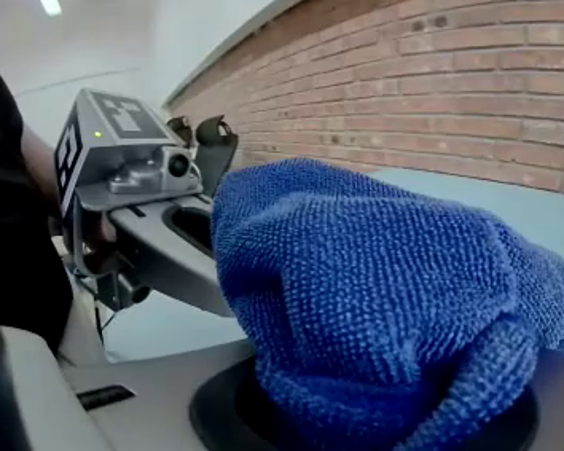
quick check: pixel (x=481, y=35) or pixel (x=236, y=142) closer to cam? pixel (x=481, y=35)
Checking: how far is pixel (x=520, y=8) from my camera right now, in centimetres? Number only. 22.3
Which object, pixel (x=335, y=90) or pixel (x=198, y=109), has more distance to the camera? pixel (x=198, y=109)
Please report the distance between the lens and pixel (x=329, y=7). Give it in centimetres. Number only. 68.9
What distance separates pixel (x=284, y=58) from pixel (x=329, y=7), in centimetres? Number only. 35.7
